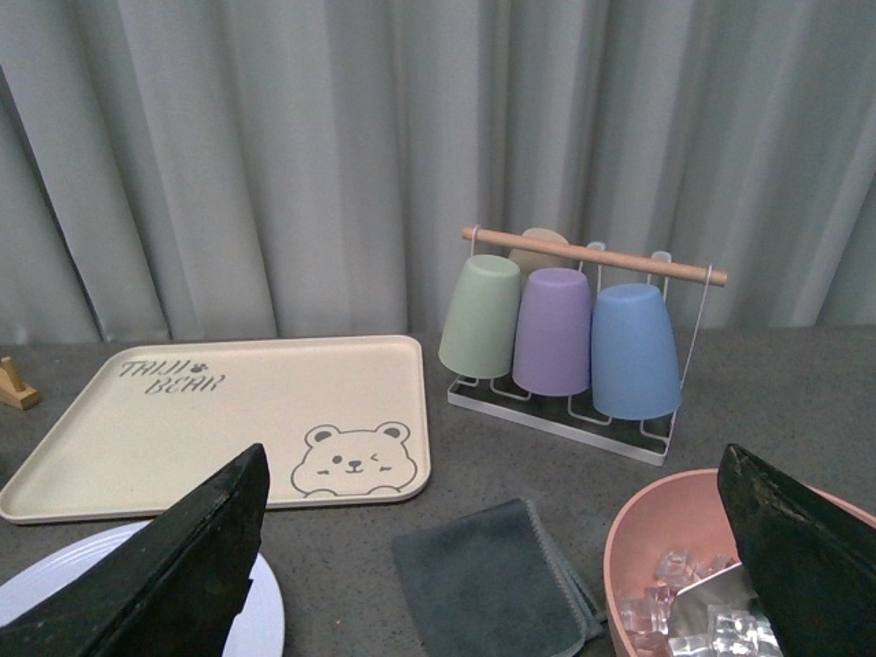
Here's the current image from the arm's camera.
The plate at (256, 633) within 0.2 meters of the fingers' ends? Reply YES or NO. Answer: NO
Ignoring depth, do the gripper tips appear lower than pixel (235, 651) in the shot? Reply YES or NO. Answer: NO
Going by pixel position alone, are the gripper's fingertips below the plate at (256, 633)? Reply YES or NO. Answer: NO
